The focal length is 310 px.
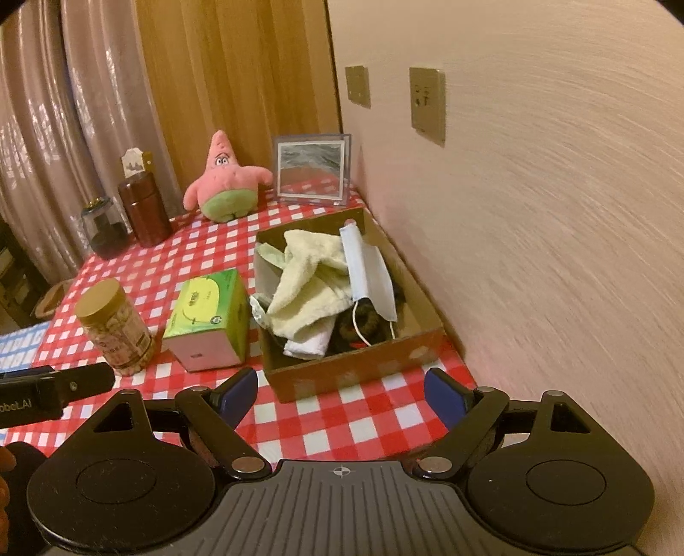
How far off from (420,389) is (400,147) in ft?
1.121

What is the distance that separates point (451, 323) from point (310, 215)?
1.449 feet

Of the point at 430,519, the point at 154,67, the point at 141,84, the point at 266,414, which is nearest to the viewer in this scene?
the point at 430,519

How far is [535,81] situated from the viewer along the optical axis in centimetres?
14.9

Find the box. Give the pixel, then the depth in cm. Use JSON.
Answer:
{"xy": [355, 368], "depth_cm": 35.5}

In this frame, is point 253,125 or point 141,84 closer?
point 253,125

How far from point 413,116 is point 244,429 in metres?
0.432

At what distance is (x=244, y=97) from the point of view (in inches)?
27.30

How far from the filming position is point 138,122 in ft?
4.091

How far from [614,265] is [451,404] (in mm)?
138

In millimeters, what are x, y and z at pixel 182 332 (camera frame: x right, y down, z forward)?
(-197, 47, 366)

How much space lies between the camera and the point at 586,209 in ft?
0.486

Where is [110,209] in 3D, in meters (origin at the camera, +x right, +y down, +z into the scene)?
(-0.638, -0.239, 0.699)

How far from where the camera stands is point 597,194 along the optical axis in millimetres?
136

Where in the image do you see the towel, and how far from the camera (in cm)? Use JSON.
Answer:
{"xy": [308, 282], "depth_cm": 42.5}

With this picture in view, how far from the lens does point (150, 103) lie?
1.232 m

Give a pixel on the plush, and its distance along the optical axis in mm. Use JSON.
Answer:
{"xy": [227, 180], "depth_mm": 696}

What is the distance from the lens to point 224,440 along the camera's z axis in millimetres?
66

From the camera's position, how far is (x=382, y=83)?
427 millimetres

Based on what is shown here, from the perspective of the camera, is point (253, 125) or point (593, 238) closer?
point (593, 238)
